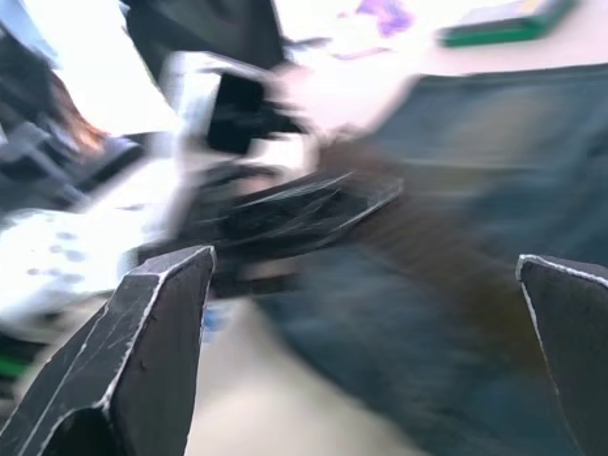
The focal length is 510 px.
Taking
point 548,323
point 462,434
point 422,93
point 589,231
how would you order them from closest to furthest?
point 548,323 < point 462,434 < point 589,231 < point 422,93

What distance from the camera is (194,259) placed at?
0.309 ft

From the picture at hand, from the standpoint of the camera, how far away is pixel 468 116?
0.472 metres

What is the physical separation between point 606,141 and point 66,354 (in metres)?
0.369

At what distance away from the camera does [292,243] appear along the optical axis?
0.815ft

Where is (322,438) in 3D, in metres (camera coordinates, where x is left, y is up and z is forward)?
(-0.010, -0.114, 0.284)

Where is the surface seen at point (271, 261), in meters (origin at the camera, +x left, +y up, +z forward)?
(0.015, -0.016, 0.254)

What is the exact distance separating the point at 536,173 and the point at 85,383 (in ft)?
1.148

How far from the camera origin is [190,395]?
0.087 metres

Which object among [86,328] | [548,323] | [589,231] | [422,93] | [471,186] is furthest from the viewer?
[422,93]

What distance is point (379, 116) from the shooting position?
0.574 meters

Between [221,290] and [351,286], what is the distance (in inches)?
4.31

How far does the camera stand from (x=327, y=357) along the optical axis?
1.025 feet

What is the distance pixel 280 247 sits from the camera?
0.250 meters

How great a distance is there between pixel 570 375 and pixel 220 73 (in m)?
0.196

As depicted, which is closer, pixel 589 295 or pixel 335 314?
pixel 589 295

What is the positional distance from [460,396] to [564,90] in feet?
1.015

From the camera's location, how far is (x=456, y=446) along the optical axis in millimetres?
227

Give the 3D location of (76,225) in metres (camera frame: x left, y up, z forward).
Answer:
(0.122, 0.002, 0.284)

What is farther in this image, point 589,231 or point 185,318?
point 589,231

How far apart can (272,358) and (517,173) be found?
8.57 inches

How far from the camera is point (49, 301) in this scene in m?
0.287

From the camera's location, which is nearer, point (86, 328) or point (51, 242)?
point (86, 328)
